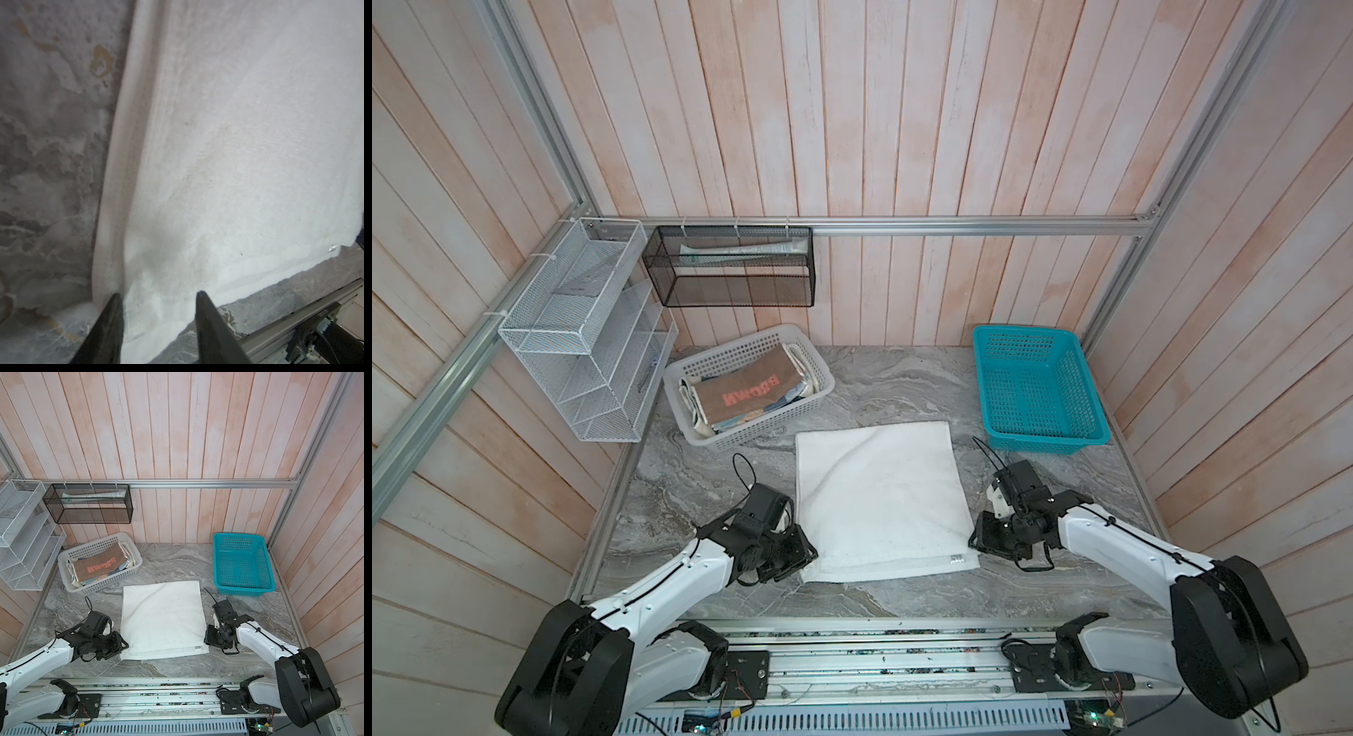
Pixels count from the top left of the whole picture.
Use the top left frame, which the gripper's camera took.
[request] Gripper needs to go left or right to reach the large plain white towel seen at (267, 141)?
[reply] right
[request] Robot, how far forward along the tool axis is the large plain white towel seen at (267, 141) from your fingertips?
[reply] 4.1 centimetres
